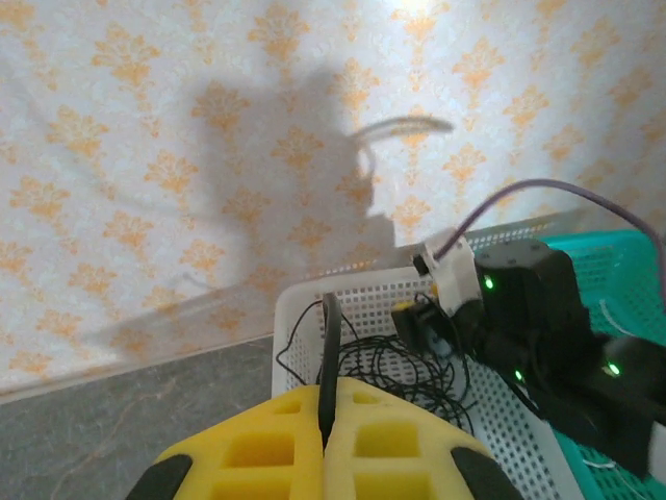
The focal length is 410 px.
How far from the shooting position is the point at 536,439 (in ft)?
1.272

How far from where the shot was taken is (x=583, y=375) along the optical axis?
0.280m

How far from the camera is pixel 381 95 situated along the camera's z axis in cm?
44.8

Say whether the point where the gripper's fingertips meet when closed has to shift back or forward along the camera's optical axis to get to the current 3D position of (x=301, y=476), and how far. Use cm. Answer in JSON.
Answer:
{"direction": "back", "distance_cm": 3.6}

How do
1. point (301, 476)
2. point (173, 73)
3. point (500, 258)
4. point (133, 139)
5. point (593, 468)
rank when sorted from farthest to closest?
point (593, 468) > point (133, 139) > point (173, 73) > point (500, 258) > point (301, 476)

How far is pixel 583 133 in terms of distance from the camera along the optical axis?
54.0cm

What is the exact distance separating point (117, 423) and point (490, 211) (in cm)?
59.5

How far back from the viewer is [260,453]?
74mm

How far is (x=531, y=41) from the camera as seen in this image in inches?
17.51

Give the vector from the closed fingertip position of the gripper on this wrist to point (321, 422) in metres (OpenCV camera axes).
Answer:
(-0.002, -0.004, -0.020)

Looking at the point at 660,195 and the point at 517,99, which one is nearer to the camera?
the point at 517,99

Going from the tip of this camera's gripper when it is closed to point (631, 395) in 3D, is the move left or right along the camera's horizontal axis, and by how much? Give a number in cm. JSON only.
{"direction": "right", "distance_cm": 18.7}

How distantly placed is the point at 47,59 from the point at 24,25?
28 mm

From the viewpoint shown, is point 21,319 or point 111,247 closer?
point 111,247

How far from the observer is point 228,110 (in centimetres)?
42.4

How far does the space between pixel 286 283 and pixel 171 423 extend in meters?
0.239

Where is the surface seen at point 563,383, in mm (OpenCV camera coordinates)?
(168, 95, 289)

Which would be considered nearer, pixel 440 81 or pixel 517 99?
pixel 440 81

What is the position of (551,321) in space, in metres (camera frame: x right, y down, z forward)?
(0.160, 0.051, 0.292)

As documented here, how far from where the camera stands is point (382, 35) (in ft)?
1.343

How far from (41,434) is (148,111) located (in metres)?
0.452

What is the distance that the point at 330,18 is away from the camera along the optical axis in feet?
1.276

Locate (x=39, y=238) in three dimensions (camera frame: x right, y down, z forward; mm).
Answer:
(-334, -15, 468)

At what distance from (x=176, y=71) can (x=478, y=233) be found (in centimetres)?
46.1

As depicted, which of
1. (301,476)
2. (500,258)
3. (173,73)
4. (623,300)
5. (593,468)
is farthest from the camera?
(623,300)

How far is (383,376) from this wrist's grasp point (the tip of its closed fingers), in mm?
473

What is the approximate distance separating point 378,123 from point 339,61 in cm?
8.4
